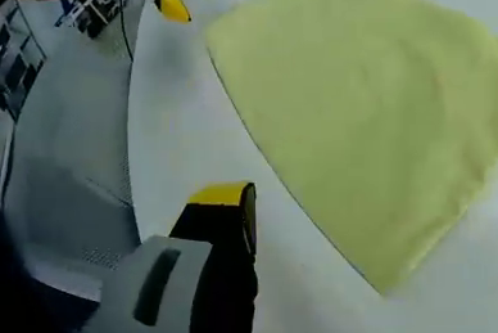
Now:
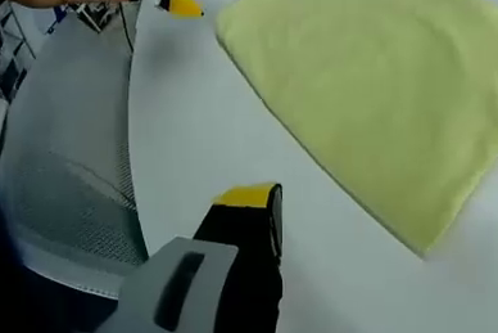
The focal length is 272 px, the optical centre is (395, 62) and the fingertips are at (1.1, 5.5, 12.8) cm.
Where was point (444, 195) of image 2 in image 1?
[410, 240]
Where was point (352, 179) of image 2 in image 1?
[321, 213]
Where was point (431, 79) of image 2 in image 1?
[411, 113]
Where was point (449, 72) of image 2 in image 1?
[430, 108]
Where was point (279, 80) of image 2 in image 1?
[259, 101]
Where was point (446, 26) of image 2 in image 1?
[432, 51]
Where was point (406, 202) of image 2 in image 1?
[372, 242]
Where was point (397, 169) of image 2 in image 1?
[367, 209]
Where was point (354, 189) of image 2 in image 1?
[323, 225]
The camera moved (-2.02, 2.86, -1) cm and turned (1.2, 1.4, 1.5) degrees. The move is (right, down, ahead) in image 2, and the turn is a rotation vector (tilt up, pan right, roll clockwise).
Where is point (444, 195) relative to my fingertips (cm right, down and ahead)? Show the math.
Same point in image 1: (410, 240)
Lens distortion: too large to triangulate
Estimated depth ~ 14.1 cm
Right of the camera ~ 2.8 cm
Down from the camera ~ 7.6 cm
Offset = (right, down, depth) - fingertips = (2.8, 7.6, 14.1) - (1.1, 5.5, 12.8) = (1.7, 2.1, 1.3) cm
Between the fingers? no
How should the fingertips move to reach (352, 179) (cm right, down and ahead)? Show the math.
Same point in image 1: (321, 213)
Lens distortion: too large to triangulate
Estimated depth ~ 15.4 cm
Right of the camera ~ -2.6 cm
Down from the camera ~ 7.1 cm
Offset = (right, down, depth) - fingertips = (-2.6, 7.1, 15.4) - (1.1, 5.5, 12.8) = (-3.7, 1.6, 2.6) cm
Between the fingers? no
